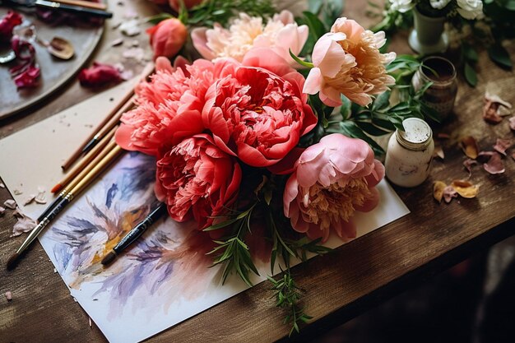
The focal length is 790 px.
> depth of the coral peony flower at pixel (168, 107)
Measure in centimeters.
approx. 81.6 centimeters
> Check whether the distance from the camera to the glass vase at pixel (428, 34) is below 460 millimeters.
no
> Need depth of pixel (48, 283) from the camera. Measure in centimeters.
approx. 82.6 centimeters
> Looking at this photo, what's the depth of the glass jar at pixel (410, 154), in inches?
approx. 33.0 inches
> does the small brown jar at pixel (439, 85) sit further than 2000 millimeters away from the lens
no
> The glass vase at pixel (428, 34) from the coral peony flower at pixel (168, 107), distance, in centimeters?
approx. 34.5 centimeters
